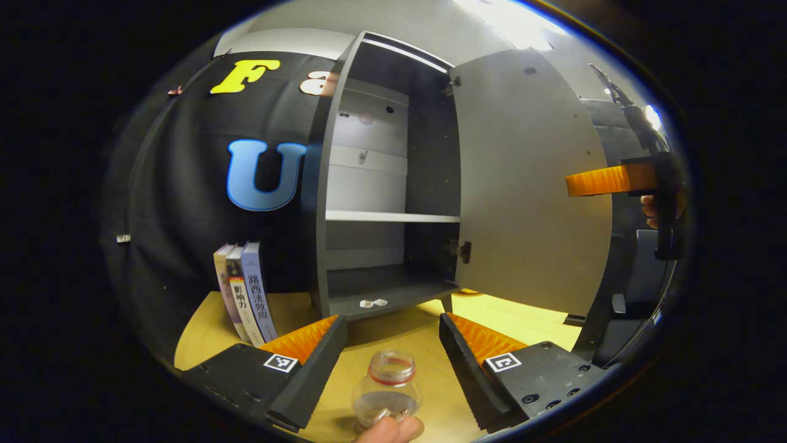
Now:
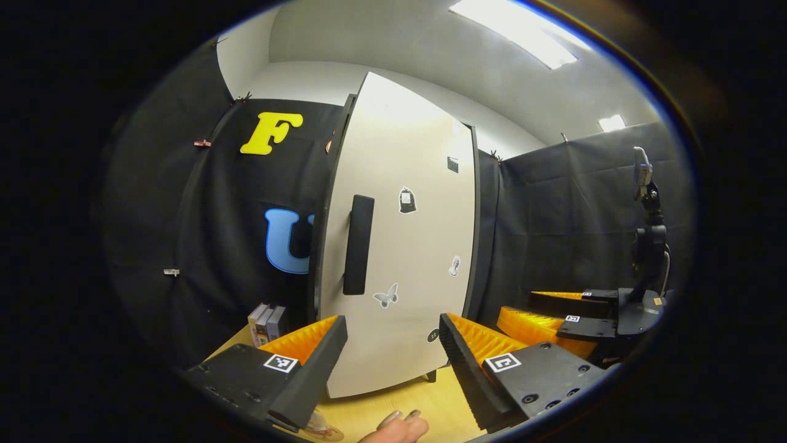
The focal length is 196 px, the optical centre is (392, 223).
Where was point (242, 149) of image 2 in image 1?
[213, 90]
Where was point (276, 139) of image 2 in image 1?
[251, 79]
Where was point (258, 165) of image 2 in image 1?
[227, 101]
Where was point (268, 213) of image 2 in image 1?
[232, 145]
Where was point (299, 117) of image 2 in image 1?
[276, 62]
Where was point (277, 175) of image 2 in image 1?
[246, 108]
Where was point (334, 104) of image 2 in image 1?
[311, 54]
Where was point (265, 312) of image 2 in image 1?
[235, 249]
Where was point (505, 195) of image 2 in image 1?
hidden
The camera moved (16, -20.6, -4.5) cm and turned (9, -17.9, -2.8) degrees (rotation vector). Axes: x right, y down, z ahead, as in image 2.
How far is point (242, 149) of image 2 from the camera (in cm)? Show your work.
In image 1: (213, 90)
Lens distortion: too large to triangulate
Depth by eye ≈ 72.4 cm
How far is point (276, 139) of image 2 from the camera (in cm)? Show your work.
In image 1: (251, 79)
Lens distortion: too large to triangulate
Depth by eye ≈ 80.1 cm
